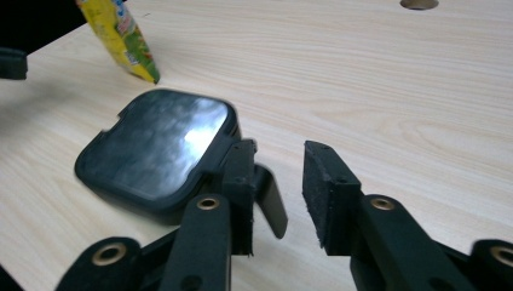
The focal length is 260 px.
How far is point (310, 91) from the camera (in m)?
0.284
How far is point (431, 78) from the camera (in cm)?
27.2
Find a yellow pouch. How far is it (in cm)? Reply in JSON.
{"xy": [109, 18], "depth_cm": 27.1}
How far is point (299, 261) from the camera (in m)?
0.174
